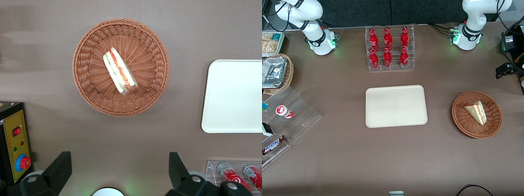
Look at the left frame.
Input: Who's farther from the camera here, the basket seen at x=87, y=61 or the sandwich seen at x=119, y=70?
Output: the basket
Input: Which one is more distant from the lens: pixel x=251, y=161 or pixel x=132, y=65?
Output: pixel x=251, y=161
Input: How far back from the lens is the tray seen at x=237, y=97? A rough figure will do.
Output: 578 mm
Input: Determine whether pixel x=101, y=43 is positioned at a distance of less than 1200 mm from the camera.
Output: yes
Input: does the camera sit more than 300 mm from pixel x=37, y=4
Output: yes
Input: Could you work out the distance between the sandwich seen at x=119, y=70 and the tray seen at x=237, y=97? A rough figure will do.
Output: 429 mm
